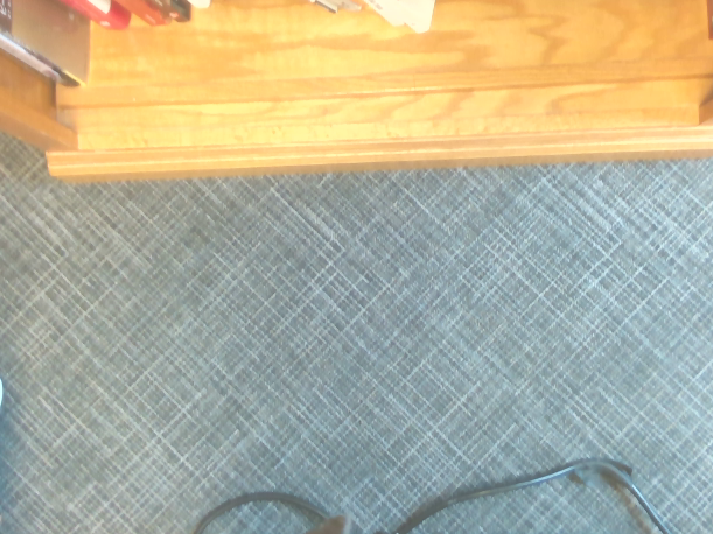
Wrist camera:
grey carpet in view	Yes
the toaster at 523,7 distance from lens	No toaster in this image
